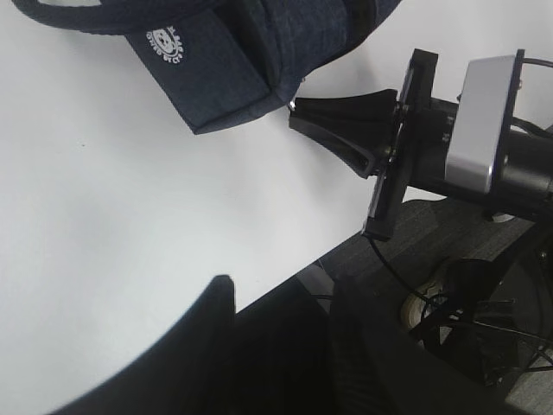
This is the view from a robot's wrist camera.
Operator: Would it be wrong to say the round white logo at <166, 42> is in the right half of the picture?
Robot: Yes.
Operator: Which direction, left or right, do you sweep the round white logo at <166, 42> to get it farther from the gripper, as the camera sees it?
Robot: Left.
